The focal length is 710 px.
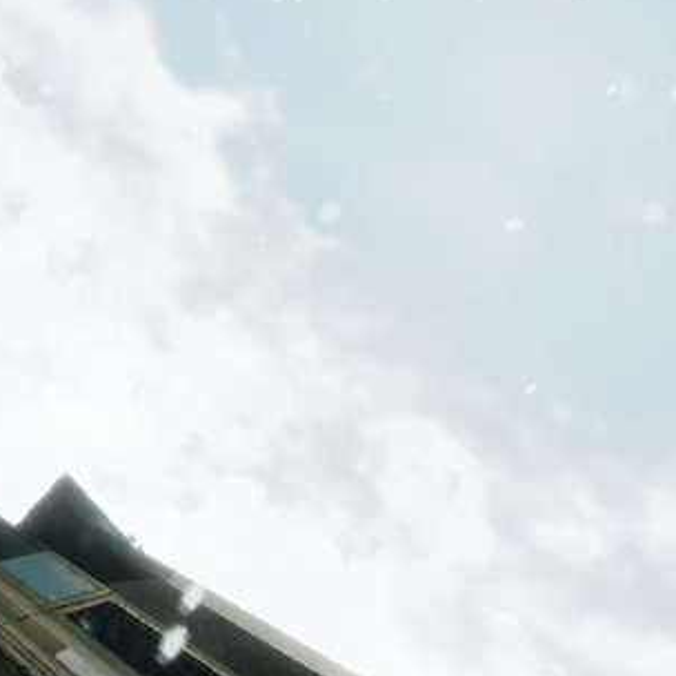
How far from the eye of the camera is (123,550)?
11156 mm

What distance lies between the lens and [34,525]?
433 inches

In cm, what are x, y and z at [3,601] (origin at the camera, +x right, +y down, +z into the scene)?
(-335, 256, 746)

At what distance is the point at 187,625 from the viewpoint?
29.0ft

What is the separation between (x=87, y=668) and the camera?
6.50 m

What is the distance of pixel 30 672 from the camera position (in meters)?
6.05

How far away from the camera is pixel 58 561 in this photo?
852 cm

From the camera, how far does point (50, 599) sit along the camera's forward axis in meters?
7.62

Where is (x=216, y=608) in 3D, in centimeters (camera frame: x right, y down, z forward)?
(-159, 340, 976)

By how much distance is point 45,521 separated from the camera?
11087 mm

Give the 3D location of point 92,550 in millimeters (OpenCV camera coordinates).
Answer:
(-3571, 2981, 10735)

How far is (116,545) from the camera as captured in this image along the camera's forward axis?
11274 mm
